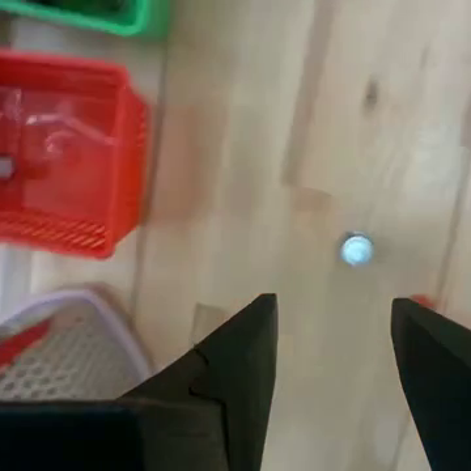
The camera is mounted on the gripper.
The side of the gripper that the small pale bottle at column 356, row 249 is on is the right.
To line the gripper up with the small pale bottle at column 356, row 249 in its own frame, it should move 3 centimeters right and 4 centimeters down.
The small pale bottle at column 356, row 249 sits 25 centimeters from the camera.
